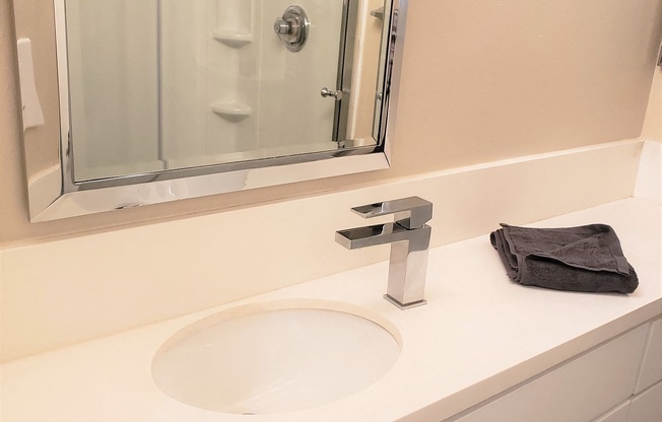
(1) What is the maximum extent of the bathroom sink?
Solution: 1.2 ft.
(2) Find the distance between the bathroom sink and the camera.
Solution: 5.0 ft.
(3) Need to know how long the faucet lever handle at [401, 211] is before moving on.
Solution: 0.4 ft.
